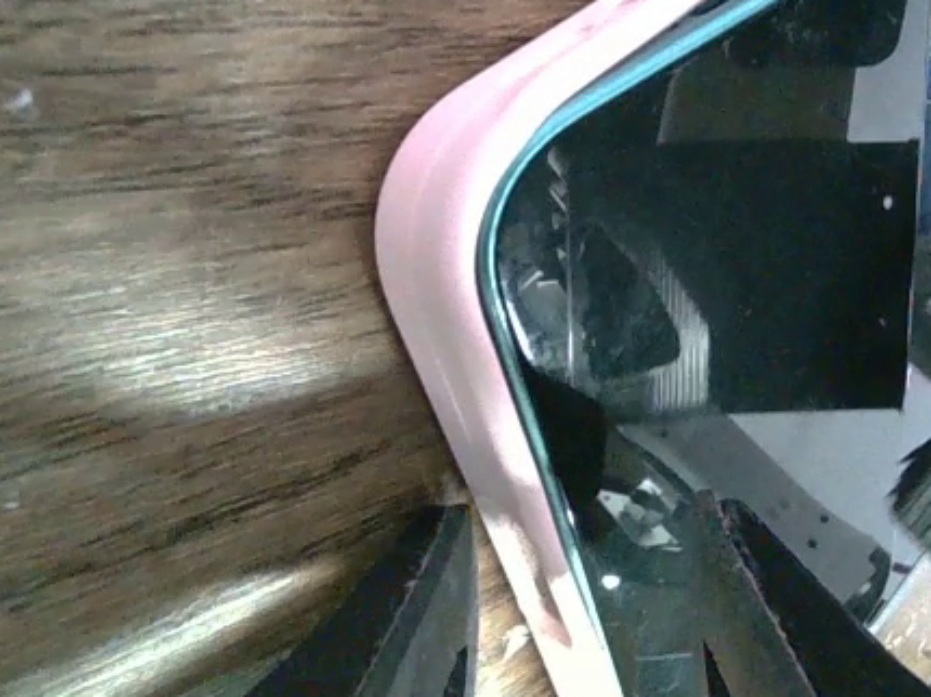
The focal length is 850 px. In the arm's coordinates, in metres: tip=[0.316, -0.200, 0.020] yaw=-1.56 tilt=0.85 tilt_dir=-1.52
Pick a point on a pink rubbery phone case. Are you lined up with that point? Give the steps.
Pink rubbery phone case: pixel (455, 154)
Going straight down, the gripper lands at: (581, 550)
Gap right in the picture ≈ -0.011 m
Gap up in the picture ≈ 0.048 m
Picture right, in the arm's axes = (cos(yaw), sin(yaw)) = (cos(-1.56), sin(-1.56)) = (0.011, -1.000)
Picture up, in the arm's axes = (-sin(yaw), cos(yaw)) = (1.000, 0.011)
Move = gap right × picture right + gap up × picture up = -0.011 × (0.011, -1.000) + 0.048 × (1.000, 0.011) = (0.048, 0.012) m
New position = tip + move = (0.316, -0.200) + (0.048, 0.012) = (0.364, -0.188) m
Distance to move = √(0.048² + 0.012²) = 0.049 m
Lined up (within 0.02 m)? 0.049 ≥ 0.02, so no
